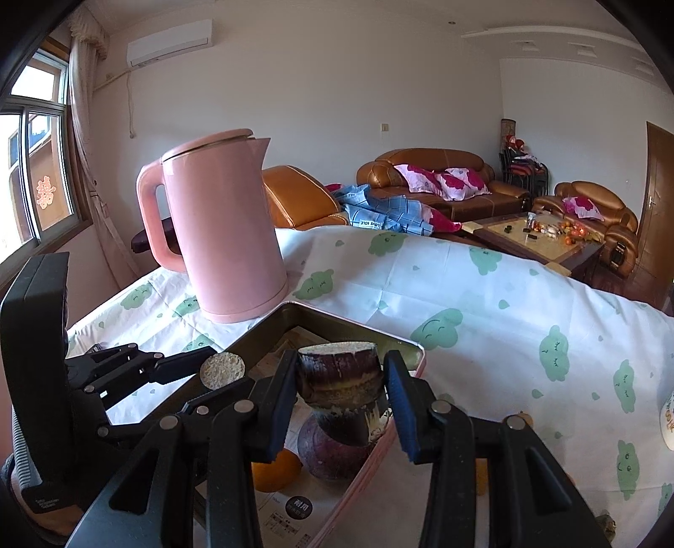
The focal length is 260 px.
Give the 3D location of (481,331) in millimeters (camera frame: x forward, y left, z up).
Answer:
(254, -157, -45)

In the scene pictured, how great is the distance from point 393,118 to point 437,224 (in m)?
1.803

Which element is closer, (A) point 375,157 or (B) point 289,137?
(B) point 289,137

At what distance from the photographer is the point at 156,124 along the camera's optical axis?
147.1cm

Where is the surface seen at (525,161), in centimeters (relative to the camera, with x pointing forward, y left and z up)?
(263.1, -263.1, 182.9)

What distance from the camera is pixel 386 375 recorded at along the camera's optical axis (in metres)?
0.107

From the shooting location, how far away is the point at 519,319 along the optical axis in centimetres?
24.4

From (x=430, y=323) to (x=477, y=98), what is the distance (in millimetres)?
4150

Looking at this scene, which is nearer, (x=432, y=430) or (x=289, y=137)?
(x=432, y=430)

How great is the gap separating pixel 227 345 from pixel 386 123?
289.5cm

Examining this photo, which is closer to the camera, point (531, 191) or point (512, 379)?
point (512, 379)

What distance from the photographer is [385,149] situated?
2.512 meters

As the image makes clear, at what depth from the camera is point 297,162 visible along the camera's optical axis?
223.1cm

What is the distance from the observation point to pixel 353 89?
6.784 feet

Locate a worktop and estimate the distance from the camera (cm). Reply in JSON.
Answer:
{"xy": [484, 303], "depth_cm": 26.8}

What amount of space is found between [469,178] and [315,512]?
3.034m

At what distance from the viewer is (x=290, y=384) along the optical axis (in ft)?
0.313

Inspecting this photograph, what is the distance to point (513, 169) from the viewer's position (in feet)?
9.296
